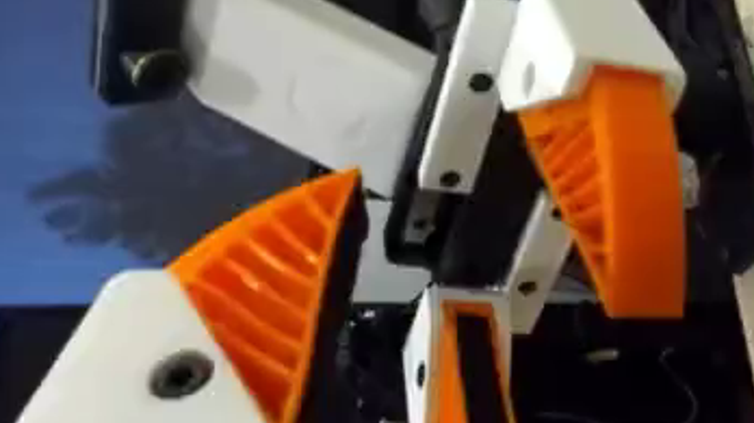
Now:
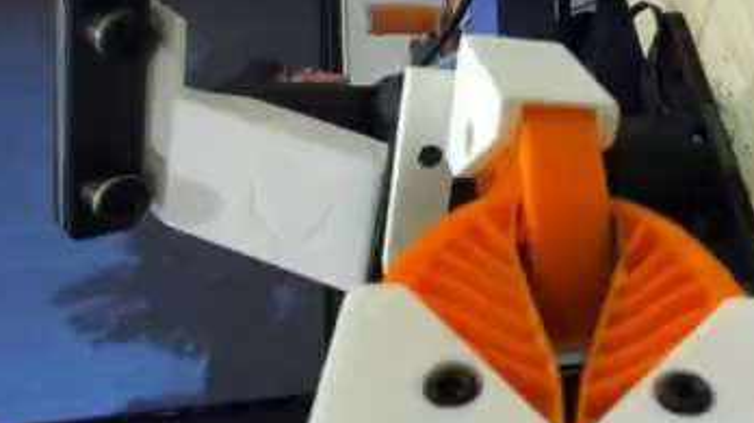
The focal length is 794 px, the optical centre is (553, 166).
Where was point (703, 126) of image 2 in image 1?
[729, 61]
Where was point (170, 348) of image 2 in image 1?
[139, 254]
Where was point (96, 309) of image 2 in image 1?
[70, 208]
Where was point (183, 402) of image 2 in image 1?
hidden
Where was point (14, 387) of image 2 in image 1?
out of view
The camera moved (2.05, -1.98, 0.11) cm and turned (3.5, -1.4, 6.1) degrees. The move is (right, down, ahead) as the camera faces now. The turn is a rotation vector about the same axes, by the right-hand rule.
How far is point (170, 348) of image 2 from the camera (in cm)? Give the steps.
In image 1: (139, 254)
Lens distortion: small
Corrected for the turn = (139, 254) rotated by (-3.5, 1.4, -6.1) degrees = (173, 345)
Disparity in x = 173 - 170 = 3 px, too small to triangulate
Estimated depth ≈ 158.9 cm
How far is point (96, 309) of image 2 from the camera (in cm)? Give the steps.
In image 1: (70, 208)
Lens distortion: small
Corrected for the turn = (70, 208) rotated by (-3.5, 1.4, -6.1) degrees = (103, 306)
Disparity in x = 103 - 96 = 7 px, too small to triangulate
Estimated depth ≈ 156.6 cm
